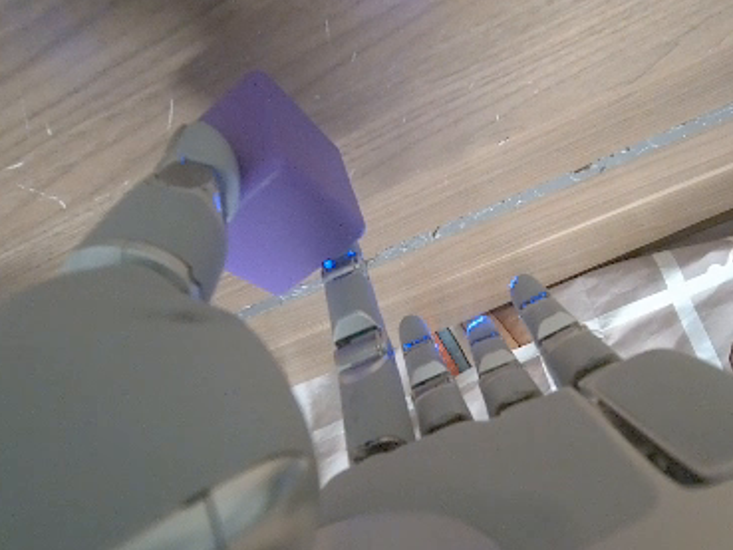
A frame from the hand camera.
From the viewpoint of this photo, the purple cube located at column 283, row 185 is 0.131 m away.
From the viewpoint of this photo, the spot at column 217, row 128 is 0.145 m away.
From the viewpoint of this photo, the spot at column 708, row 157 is 0.321 m away.
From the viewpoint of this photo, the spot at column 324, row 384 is 0.617 m away.
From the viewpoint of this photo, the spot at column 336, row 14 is 0.166 m away.
